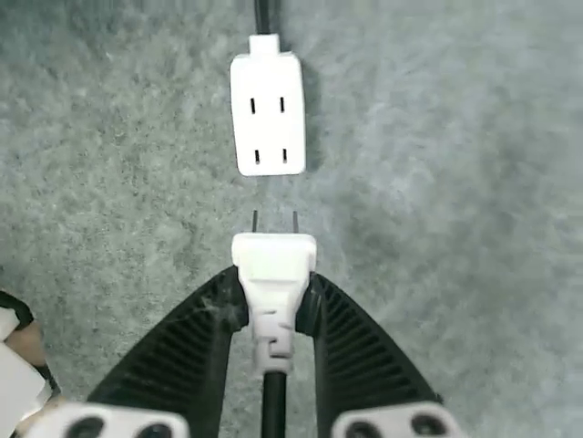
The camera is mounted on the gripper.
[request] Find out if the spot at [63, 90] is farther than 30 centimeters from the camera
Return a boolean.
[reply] false
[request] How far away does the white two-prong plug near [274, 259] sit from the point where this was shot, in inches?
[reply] Somewhere near 4.5 inches.
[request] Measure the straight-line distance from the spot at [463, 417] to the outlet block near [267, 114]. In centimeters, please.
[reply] Straight line: 24.1 centimeters.
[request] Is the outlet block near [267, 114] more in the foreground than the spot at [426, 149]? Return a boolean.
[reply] true
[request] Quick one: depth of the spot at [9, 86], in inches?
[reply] Close to 7.2 inches.
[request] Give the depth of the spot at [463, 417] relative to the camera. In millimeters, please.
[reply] Around 278 millimeters.
